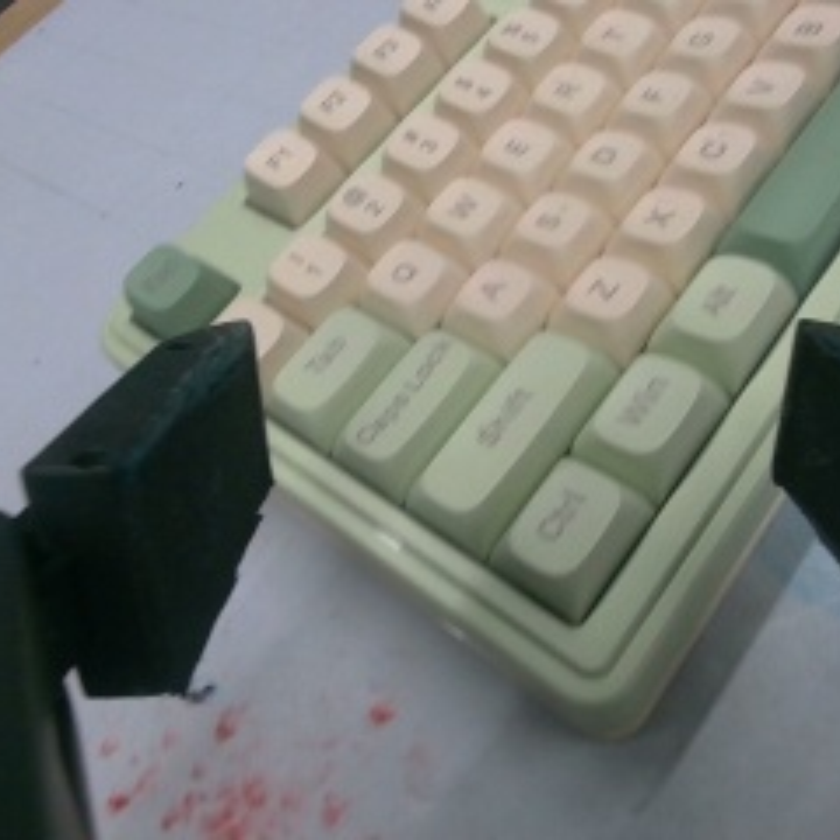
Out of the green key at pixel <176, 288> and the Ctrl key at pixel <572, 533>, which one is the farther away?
the green key
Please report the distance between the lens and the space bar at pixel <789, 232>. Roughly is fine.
about 13 cm
